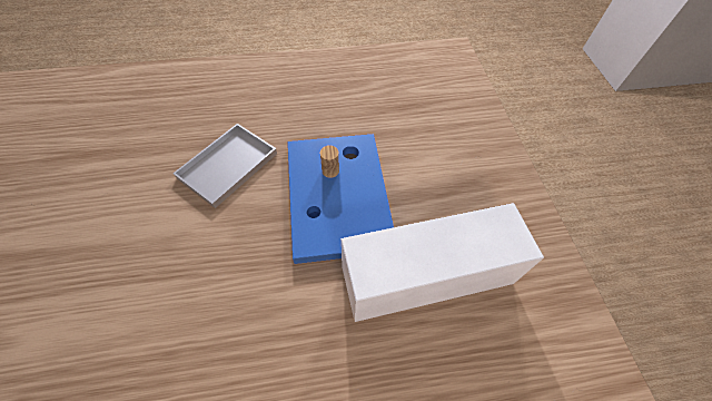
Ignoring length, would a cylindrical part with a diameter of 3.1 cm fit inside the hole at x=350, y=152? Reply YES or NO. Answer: NO
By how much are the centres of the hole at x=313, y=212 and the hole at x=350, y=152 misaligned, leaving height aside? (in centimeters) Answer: 8.9
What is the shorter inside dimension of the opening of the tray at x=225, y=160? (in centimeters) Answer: 6.2
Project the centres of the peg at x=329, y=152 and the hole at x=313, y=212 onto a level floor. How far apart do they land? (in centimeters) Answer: 5.6
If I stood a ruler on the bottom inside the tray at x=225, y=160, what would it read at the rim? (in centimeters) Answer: 0.8
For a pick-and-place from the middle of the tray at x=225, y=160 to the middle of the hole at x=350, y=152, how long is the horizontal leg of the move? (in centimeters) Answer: 14.5
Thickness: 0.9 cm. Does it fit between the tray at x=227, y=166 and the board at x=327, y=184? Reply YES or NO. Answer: YES
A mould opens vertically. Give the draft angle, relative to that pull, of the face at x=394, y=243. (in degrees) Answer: 90
